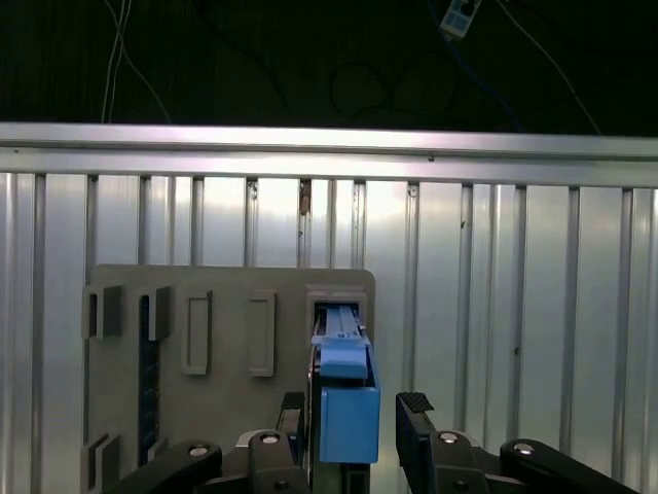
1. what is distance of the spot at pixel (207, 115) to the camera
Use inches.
45.2 inches.
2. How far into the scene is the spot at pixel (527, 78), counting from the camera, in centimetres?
113.1 centimetres.
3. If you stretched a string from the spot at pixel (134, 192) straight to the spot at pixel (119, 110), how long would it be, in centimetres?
102.1 centimetres.
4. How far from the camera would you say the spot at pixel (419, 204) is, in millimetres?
303 millimetres.
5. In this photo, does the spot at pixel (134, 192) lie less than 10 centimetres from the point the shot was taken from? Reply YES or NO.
NO.
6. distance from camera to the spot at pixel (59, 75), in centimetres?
115.2 centimetres.
